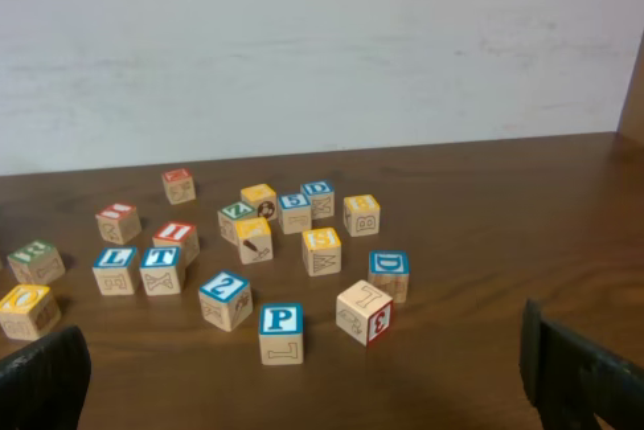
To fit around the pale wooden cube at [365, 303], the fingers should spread 1.7 inches.
